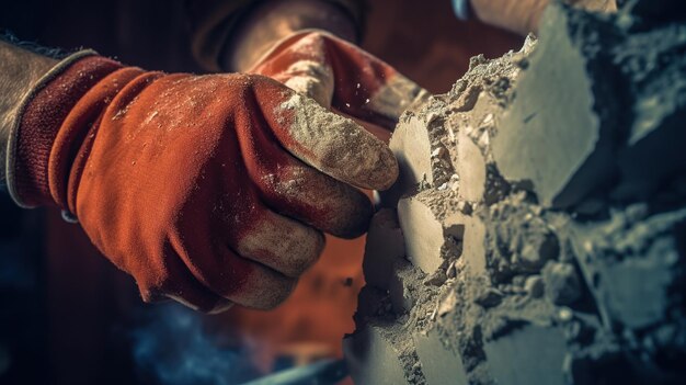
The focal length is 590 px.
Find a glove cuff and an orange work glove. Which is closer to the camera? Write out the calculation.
Glove cuff: pixel (47, 124), depth ≈ 33.2 cm
Orange work glove: pixel (195, 176), depth ≈ 29.1 cm
Comparison: 29.1 < 33.2
Closer to the camera: orange work glove
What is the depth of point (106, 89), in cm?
33.6
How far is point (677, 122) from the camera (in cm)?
18.7
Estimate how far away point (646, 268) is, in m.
0.190
